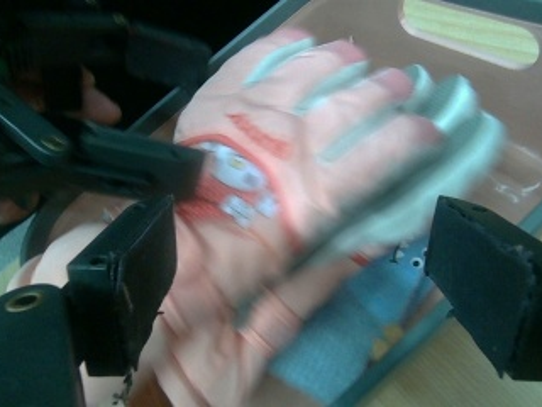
### How far does the camera sit from the surface at (371, 226) (centimetres)? Leave out the unit.
14.9

### Work out how far the surface at (121, 251) is from the surface at (326, 155). [centimetres] Leave out the unit.
9.6

### Give me the depth of the surface at (380, 384). [centimetres] Leave out the unit.
11.1

### In this image, is the surface at (326, 155) over 35 cm away from the camera?
No.

### Quick check: how far is the surface at (390, 338) from the surface at (48, 89) (centimetres)? Leave out the unit.
19.5

### What margin of depth does the surface at (390, 338) have over the surface at (131, 302) (centimetres)? Leave out the unit.
10.2

### Calculate the distance from the surface at (131, 302) to the surface at (380, 384). [centimetres] Leave out the unit.
8.1

### Work out which of the surface at (121, 251) and the surface at (48, 89) is closer to the camera.
surface at (121, 251)

